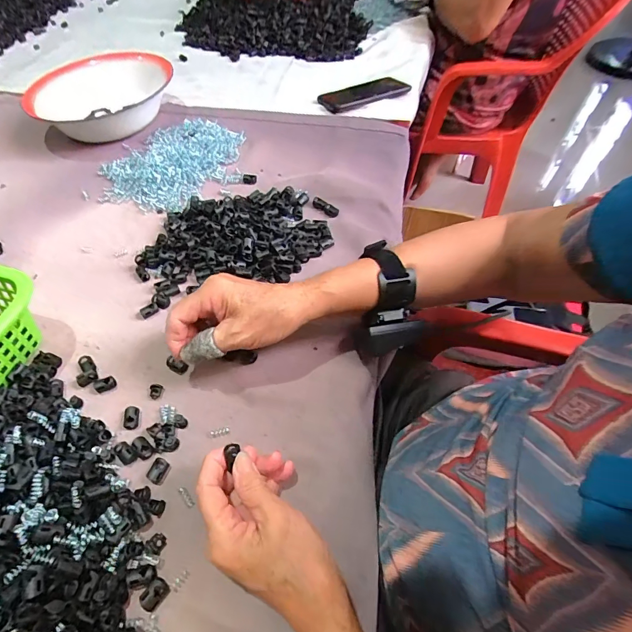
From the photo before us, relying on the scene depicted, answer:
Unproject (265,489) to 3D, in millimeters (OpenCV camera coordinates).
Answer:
(-37, 121, 248)

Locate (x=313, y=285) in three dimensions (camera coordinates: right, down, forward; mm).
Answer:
(-5, -25, 327)

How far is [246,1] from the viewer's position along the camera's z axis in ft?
3.21

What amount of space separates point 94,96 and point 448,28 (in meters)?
0.87

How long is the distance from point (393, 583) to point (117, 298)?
0.41 meters

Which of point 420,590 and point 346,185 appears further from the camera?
point 346,185

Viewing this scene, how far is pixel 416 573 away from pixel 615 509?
0.15 meters

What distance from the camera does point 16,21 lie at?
1.13 m

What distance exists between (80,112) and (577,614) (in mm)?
966

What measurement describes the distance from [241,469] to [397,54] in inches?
39.42

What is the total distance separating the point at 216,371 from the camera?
1.195 ft

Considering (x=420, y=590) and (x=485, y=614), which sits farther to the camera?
(x=420, y=590)

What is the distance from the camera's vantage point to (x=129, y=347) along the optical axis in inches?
14.91

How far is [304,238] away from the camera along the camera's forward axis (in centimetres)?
48.5

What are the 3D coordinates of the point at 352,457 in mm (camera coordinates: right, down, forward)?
(31, 129, 338)

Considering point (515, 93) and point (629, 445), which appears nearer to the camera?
point (629, 445)

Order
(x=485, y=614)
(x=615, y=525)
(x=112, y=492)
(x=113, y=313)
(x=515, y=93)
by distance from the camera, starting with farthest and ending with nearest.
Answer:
(x=515, y=93) > (x=113, y=313) > (x=112, y=492) > (x=485, y=614) > (x=615, y=525)

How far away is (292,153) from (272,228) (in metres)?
0.24

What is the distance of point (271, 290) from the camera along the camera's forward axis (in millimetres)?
312

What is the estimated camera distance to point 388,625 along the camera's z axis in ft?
0.97

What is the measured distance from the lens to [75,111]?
70.2cm

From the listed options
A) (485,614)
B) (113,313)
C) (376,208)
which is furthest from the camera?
(376,208)

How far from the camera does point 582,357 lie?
27.8cm
